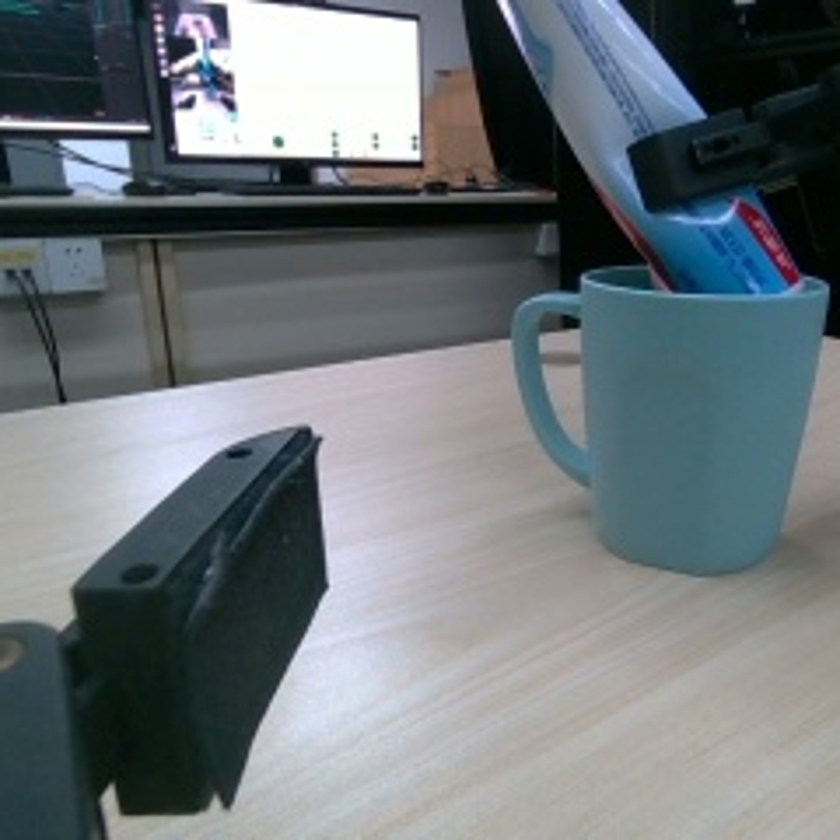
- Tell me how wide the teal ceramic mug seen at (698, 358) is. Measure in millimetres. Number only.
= 109
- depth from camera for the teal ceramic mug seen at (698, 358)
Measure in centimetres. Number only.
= 24.2
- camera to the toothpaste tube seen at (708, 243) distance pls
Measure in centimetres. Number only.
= 25.7
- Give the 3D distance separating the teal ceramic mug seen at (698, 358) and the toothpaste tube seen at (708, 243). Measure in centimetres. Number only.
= 4.4
